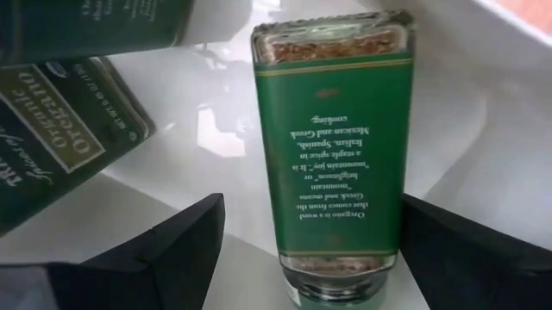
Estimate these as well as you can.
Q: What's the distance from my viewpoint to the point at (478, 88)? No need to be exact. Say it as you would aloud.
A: eleven centimetres
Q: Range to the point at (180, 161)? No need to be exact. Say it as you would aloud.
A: fourteen centimetres
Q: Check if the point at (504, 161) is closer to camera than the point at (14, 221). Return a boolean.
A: false
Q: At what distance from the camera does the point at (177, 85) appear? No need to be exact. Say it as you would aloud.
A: twelve centimetres
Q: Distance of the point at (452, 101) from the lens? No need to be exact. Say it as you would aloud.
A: eleven centimetres
